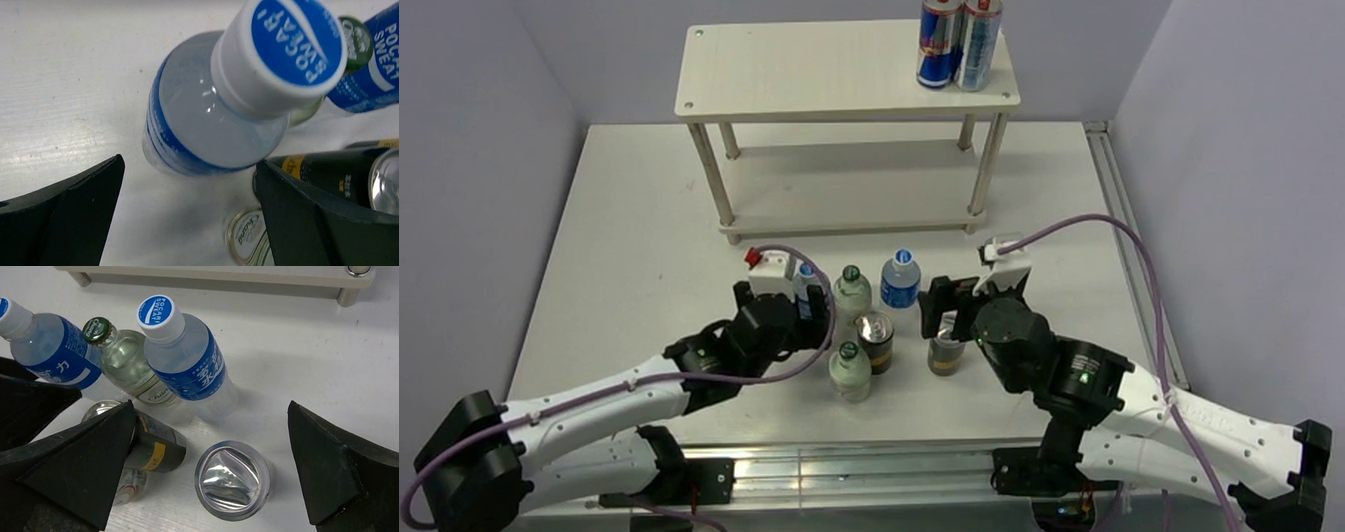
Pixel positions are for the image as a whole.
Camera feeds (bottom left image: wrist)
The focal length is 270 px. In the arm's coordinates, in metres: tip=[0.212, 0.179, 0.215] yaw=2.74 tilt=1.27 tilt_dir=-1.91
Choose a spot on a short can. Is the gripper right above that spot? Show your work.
Short can: at (231, 480)
Going straight down, the gripper lands at: (251, 453)
Offset right in the picture ≈ 0.001 m
Offset up in the picture ≈ -0.035 m
Picture right, in the arm's axes = (cos(yaw), sin(yaw)) = (cos(2.74), sin(2.74)) = (-0.920, 0.391)
Picture up, in the arm's axes = (-sin(yaw), cos(yaw)) = (-0.391, -0.920)
Move = offset right × picture right + offset up × picture up = 0.001 × (-0.920, 0.391) + (-0.035) × (-0.391, -0.920) = (0.013, 0.033) m
New position = tip + move = (0.212, 0.179) + (0.013, 0.033) = (0.225, 0.212) m
Length of the move = √(0.013² + 0.033²) = 0.035 m
Lined up (within 0.02 m)? 0.035 ≥ 0.02, so no
